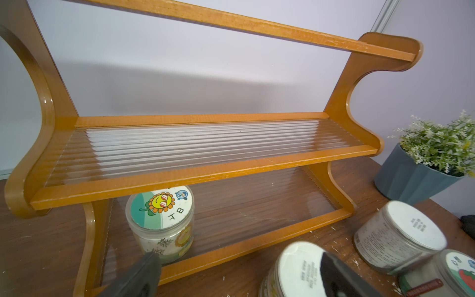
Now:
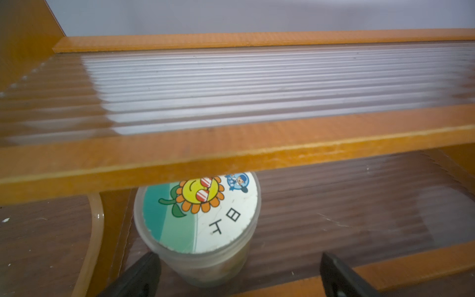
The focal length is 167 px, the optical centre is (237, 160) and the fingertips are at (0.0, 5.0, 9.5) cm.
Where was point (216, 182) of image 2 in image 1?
[170, 197]
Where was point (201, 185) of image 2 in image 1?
[162, 199]
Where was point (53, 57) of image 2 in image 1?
[75, 130]
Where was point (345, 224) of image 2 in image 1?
[254, 217]
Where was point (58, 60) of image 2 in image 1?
[79, 132]
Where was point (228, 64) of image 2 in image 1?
[177, 135]
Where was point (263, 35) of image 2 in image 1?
[197, 116]
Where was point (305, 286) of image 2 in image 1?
[224, 249]
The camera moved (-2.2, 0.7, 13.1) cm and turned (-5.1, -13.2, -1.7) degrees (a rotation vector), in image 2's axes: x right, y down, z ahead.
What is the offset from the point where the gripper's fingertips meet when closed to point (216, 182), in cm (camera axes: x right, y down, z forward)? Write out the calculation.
Match in image 1: (170, 197)
Lens distortion: small
With the camera's turn undone = (170, 197) rotated by (5.1, 13.2, 1.7) degrees = (211, 179)
Parallax in x = 211 − 216 = -5 px, too small to triangulate
Depth by eye ≈ 11.6 cm
Right of the camera = (x − centre x) × depth / focal length = (216 − 237) × 11.6 / 167 = -1.5 cm
Down from the camera = (y − centre y) × depth / focal length = (182 − 160) × 11.6 / 167 = 1.5 cm
Offset = (right, down, depth) − fingertips = (-1.5, 1.5, 11.6) − (0.0, 5.0, 9.5) = (-1.5, -3.5, 2.1) cm
Between the fingers? no
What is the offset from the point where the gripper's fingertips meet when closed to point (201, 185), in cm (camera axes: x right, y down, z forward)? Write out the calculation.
Match in image 1: (162, 199)
Lens distortion: small
With the camera's turn undone = (162, 199) rotated by (5.1, 13.2, 1.7) degrees = (205, 180)
Parallax in y = 180 − 185 = -5 px, too small to triangulate
Depth by eye ≈ 11.5 cm
Right of the camera = (x − centre x) × depth / focal length = (201 − 237) × 11.5 / 167 = -2.5 cm
Down from the camera = (y − centre y) × depth / focal length = (185 − 160) × 11.5 / 167 = 1.7 cm
Offset = (right, down, depth) − fingertips = (-2.5, 1.7, 11.5) − (0.0, 5.0, 9.5) = (-2.5, -3.3, 2.0) cm
Between the fingers? no
